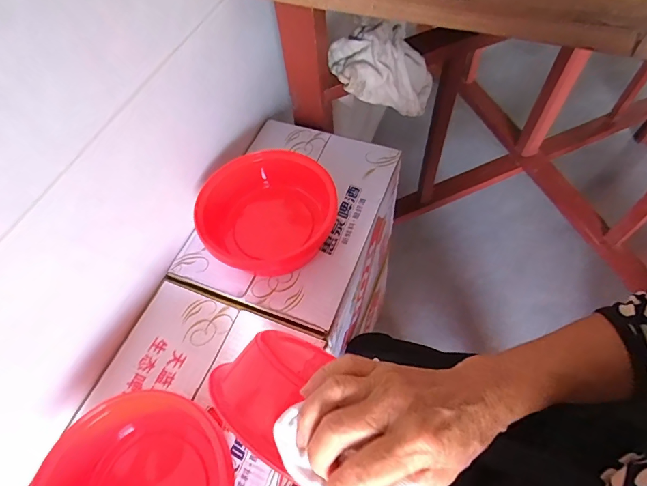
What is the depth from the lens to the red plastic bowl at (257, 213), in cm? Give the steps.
Edges: (194, 211), (338, 211)
True span parallel to the image plane ≈ 18.1 cm
Apparent span = 338 − 194 = 144 px
Focal length ≈ 400 px
Distance = focal length × true span / apparent span = 400 × 18.1 / 144 = 50.3 cm
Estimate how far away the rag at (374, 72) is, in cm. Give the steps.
Edges: (328, 67), (427, 67)
True span parallel to the image plane ≈ 15.0 cm
Apparent span = 427 − 328 = 99 px
Distance = focal length × true span / apparent span = 400 × 15.0 / 99 = 60.6 cm
